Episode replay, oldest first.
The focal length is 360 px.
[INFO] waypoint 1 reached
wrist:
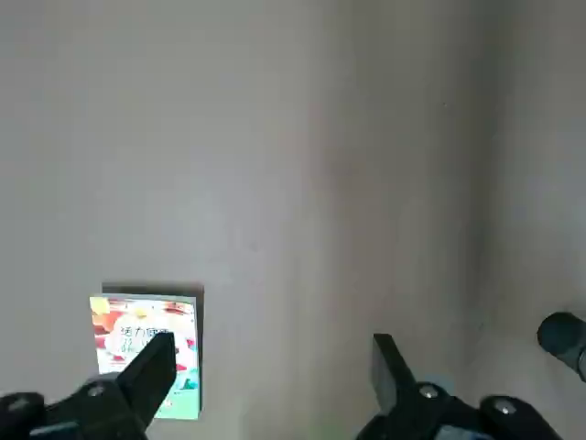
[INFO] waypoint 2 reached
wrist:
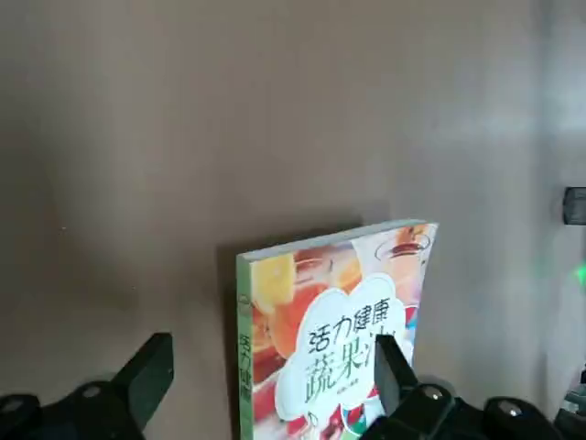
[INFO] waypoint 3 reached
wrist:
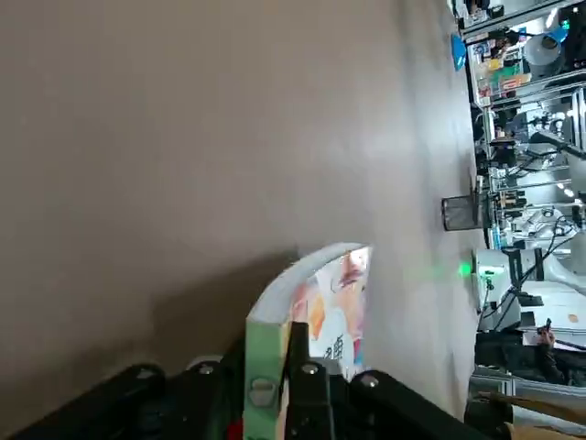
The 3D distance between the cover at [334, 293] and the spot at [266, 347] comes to 99 millimetres.
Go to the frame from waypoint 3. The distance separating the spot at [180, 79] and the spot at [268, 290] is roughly 118 millimetres.
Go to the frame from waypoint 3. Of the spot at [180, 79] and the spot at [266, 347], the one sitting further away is the spot at [180, 79].
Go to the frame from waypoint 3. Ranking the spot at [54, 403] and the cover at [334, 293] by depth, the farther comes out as the cover at [334, 293].
